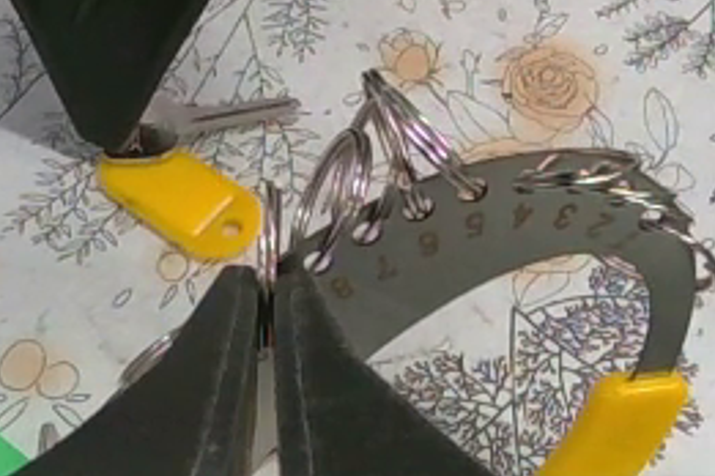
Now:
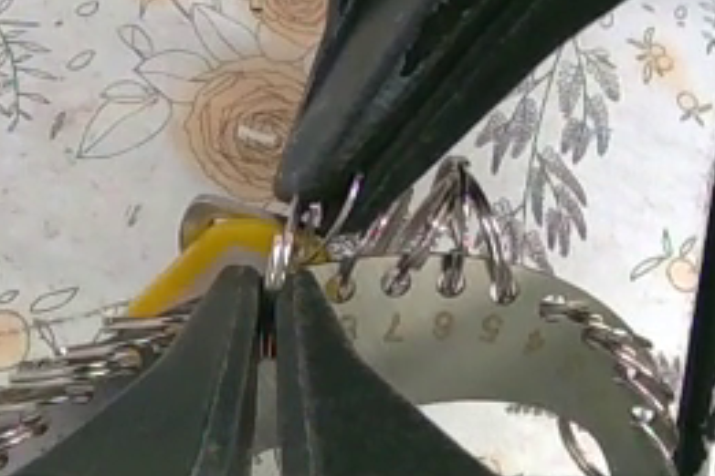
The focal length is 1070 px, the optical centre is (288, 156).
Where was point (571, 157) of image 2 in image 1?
out of view
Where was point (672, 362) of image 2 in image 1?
out of view
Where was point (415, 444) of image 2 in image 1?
on the gripper
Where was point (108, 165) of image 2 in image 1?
hidden
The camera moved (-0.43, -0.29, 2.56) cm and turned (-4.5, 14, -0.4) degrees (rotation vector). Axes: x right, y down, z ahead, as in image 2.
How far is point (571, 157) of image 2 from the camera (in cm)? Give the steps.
In image 1: out of view, so can't triangulate
Depth: about 26.3 cm
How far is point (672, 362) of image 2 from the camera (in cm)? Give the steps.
In image 1: out of view, so can't triangulate
Depth: about 23.9 cm
